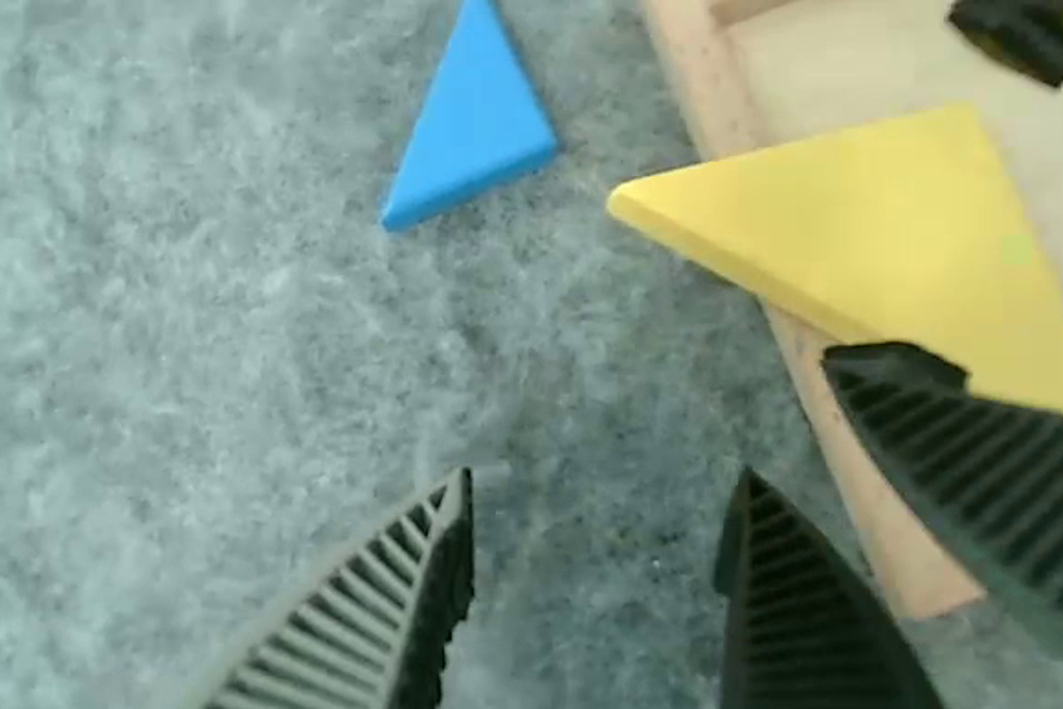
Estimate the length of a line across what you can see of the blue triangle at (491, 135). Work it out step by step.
True span ~ 2.6 cm
Opposite edges: (423, 108), (551, 159)
Apparent span = sqrt((551 - 423)**2 + (159 - 108)**2) = 138 px
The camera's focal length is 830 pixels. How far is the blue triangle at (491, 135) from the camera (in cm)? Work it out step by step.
Distance = focal length * true span / apparent span = 830 * 2.6 / 138 = 15.6 cm
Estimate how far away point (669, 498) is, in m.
0.15
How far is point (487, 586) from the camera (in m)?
0.15
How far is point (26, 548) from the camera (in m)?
0.15
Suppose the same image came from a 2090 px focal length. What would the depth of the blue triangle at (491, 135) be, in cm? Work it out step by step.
Distance = focal length * true span / apparent span = 2090 * 2.6 / 138 = 39.4 cm
